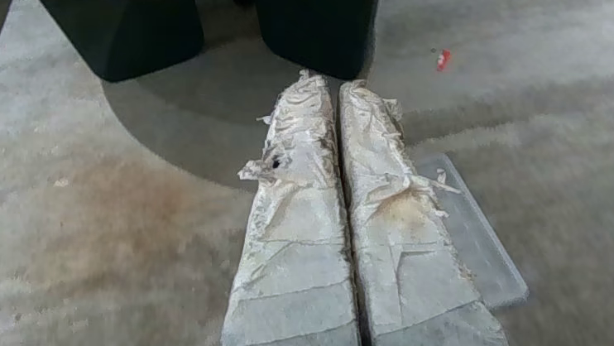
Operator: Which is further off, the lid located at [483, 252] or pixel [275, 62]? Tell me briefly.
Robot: Pixel [275, 62] is farther.
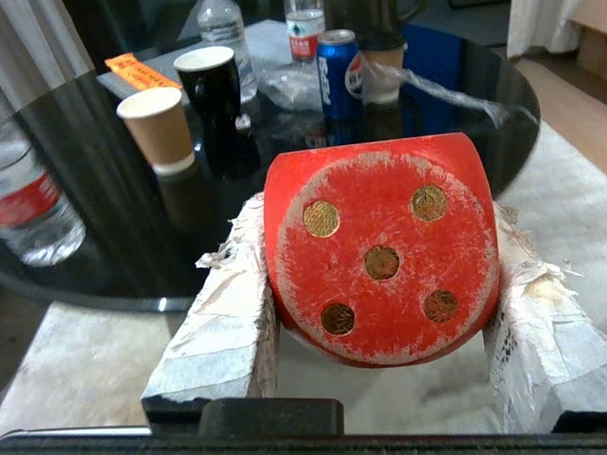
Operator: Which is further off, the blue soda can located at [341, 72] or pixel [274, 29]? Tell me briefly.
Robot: Pixel [274, 29] is farther.
